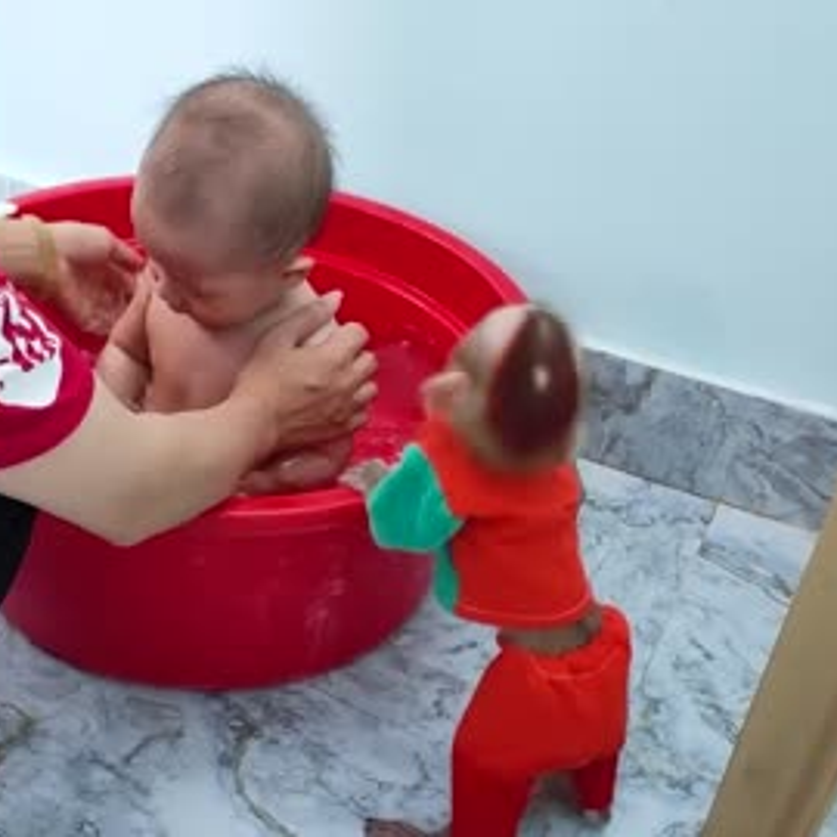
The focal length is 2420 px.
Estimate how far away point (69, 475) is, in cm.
151.0
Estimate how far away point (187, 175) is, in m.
1.707
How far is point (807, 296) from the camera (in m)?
1.903
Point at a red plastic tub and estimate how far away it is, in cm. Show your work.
Position in the image: (271, 544)
Endpoints: (141, 680), (438, 234)
Apparent size = √((438 − 141)² + (680 − 234)²) = 536 px
True size ≈ 40.0 cm
Distance = focal length × true size / apparent size = 2420 × 40.0 / 536 = 180.6 cm
